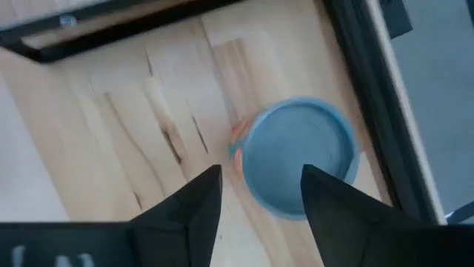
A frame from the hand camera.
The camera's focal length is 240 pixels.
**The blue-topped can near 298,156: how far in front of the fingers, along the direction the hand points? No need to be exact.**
Approximately 3 centimetres.

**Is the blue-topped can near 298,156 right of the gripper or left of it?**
Confirmed: right.

